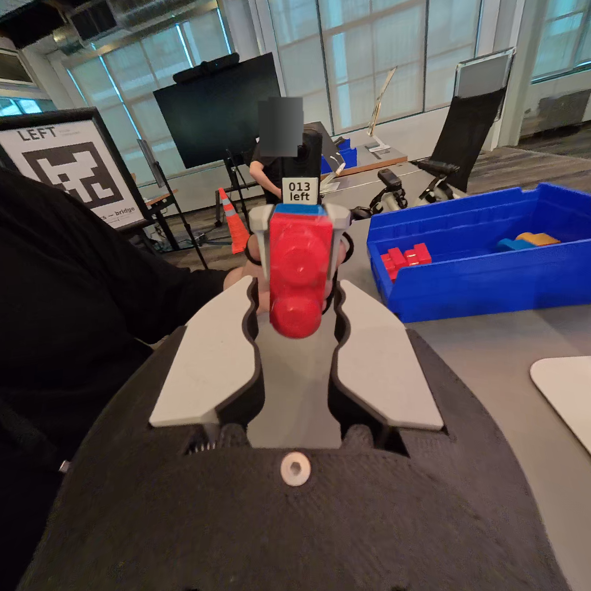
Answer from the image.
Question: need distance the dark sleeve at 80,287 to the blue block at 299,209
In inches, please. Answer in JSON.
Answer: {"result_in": 12.9}

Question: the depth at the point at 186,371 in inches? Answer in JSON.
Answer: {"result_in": 3.0}

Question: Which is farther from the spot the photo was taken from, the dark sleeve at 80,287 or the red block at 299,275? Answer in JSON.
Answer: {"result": "dark sleeve"}

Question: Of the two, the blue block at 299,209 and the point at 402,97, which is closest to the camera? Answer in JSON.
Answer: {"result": "blue block at 299,209"}

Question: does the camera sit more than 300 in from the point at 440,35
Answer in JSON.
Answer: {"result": false}

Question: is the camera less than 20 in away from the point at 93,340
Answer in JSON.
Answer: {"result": true}

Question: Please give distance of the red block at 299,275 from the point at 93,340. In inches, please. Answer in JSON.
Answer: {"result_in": 12.6}

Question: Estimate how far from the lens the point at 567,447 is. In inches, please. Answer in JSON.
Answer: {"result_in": 8.1}

